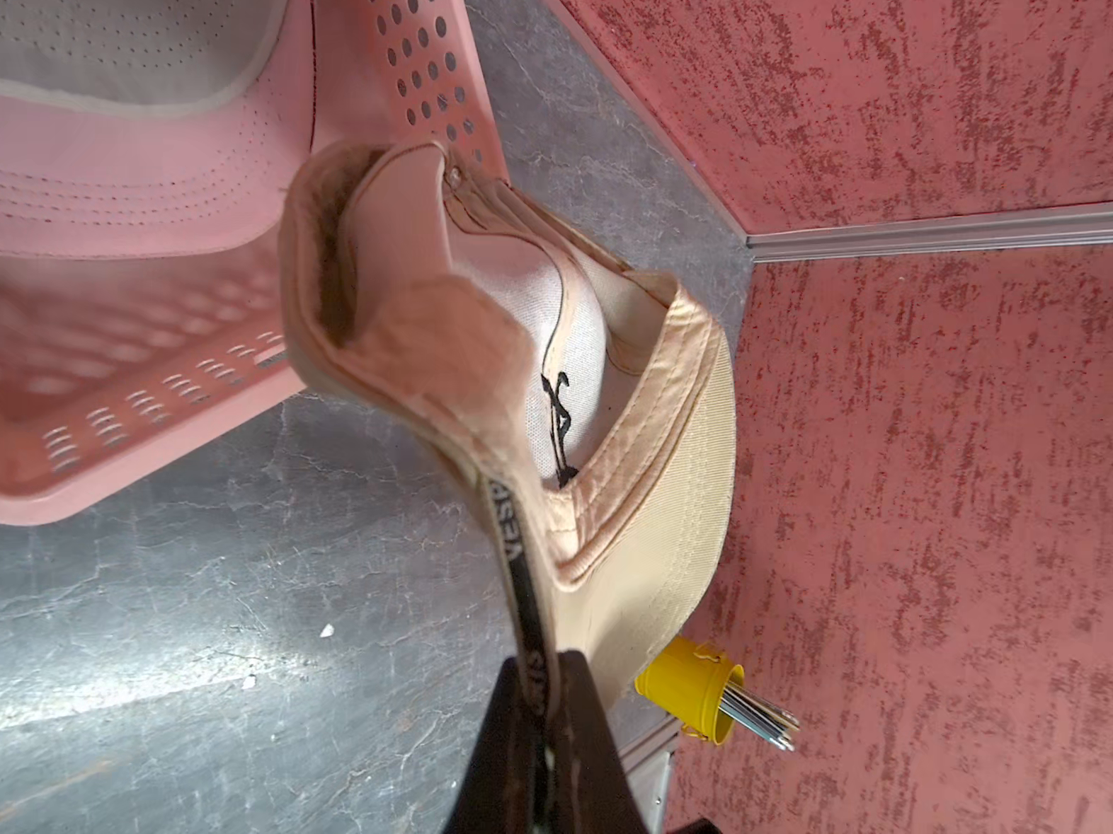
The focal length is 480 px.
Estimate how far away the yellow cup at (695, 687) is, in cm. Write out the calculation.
Real span ≈ 9.9 cm
Edges: (675, 717), (721, 651)
Apparent span = √((721 - 675)² + (717 - 651)²) = 80 px
Distance = focal length · real span / apparent span = 480 · 9.9 / 80 = 59.4 cm
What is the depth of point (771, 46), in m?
0.43
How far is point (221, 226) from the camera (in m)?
0.23
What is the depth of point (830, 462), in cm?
70.5
